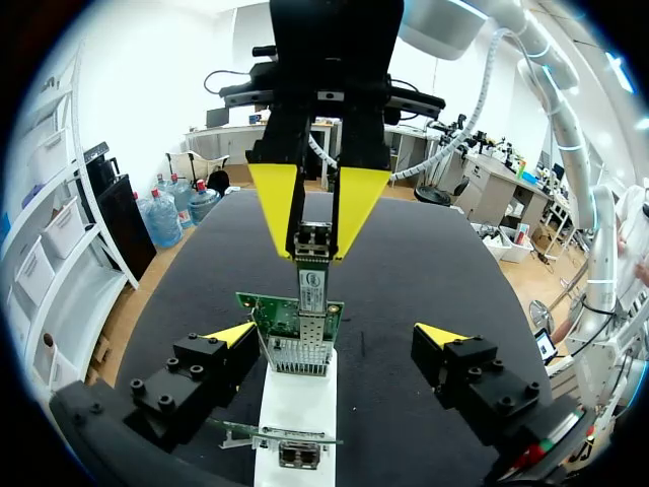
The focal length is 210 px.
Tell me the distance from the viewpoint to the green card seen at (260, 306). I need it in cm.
About 12.8 cm.
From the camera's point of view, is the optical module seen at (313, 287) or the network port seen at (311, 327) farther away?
The network port.
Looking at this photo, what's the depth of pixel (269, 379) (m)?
About 0.194 m.
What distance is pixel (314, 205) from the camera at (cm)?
About 50.3 cm.
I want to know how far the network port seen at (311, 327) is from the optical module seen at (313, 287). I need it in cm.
About 3.8 cm.
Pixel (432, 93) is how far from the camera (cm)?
About 201.1 cm.
